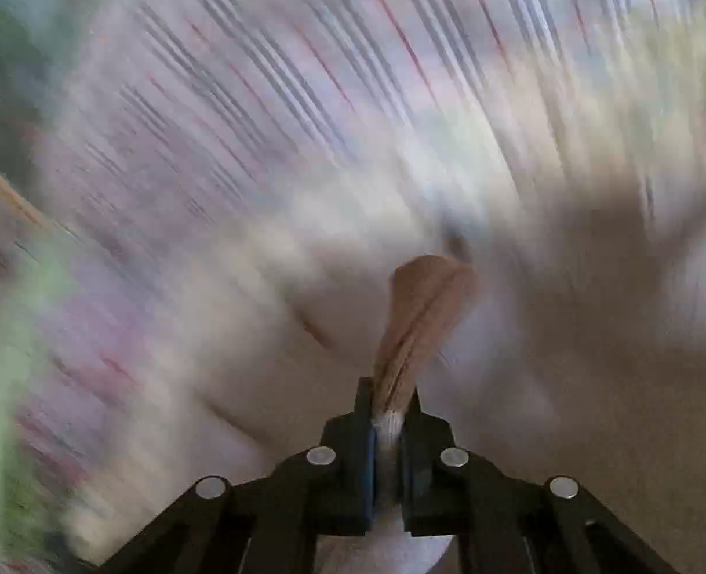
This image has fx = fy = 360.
What distance separates the point at [109, 370] from the camera? [m] Leave out the unit.
Answer:
0.519
Give me the depth of the point at [498, 445]. [m] Leave out the unit.
Answer:
0.139
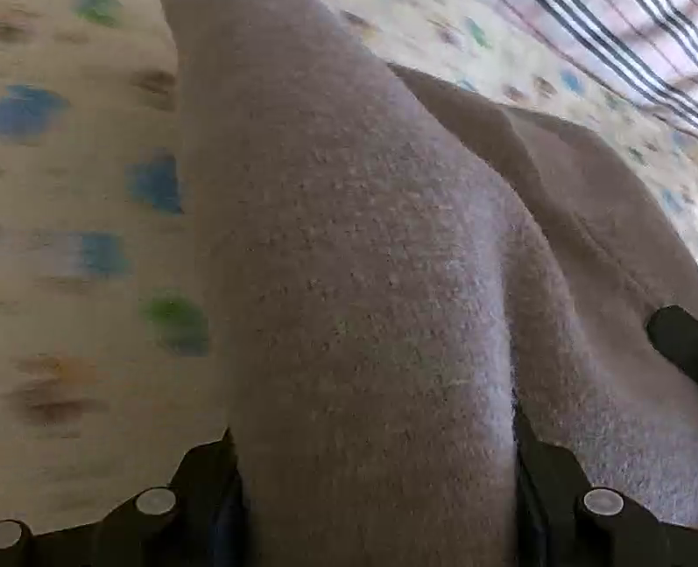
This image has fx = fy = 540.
What distance separates the point at [251, 559] from the camera? [m] Leave out the unit.
Answer:
0.089
Give me the depth of the point at [37, 557]. [m] Leave out the unit.
Answer:
0.071
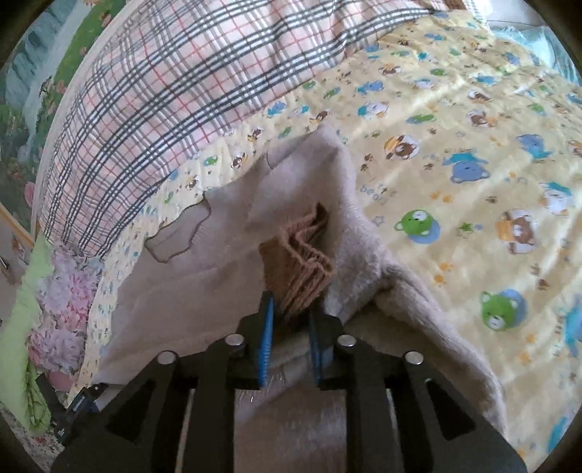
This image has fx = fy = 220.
What distance separates the point at [399, 145] from the camera? [m] Leave out the unit.
Answer:
0.158
Give me the depth of the point at [383, 178]. [m] Leave out the unit.
Answer:
0.156
